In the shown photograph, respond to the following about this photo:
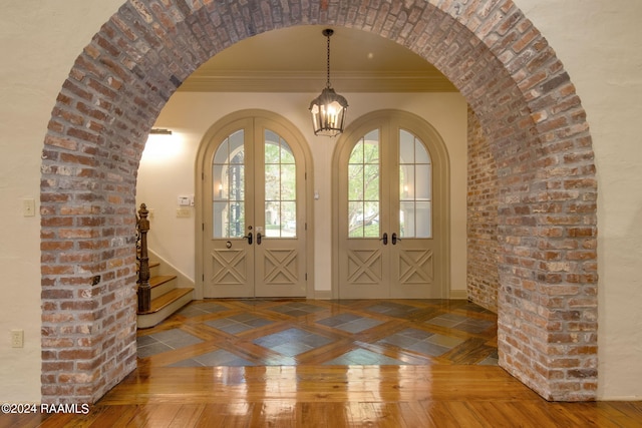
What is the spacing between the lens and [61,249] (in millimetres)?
2135

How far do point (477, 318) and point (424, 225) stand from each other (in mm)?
1504

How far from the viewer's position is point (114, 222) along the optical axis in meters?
2.40

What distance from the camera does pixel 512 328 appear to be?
99.7 inches

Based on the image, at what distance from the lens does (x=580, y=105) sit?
2.15 m

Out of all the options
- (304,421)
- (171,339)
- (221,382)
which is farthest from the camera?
(171,339)

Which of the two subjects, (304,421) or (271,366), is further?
(271,366)

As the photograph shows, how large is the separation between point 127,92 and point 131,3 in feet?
1.73

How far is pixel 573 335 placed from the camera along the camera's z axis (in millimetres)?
2184

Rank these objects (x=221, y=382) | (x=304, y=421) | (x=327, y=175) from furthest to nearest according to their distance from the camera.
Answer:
1. (x=327, y=175)
2. (x=221, y=382)
3. (x=304, y=421)

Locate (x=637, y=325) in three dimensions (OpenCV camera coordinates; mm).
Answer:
(2059, 725, 2201)

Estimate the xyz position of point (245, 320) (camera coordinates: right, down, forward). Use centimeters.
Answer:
(-89, 125, 397)

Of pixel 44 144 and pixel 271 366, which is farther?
pixel 271 366

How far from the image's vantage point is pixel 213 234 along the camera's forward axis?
500 cm

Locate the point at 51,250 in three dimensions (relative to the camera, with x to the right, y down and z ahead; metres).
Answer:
(-1.70, 0.23, 2.14)

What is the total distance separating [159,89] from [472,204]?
4.14 metres

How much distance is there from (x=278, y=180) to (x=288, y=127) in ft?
2.60

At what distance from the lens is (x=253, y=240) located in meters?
4.98

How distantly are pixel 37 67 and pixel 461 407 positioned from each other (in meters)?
3.40

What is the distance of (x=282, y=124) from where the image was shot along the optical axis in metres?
4.98

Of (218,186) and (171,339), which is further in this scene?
(218,186)

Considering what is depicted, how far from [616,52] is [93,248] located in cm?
359

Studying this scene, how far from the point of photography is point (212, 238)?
16.4 feet
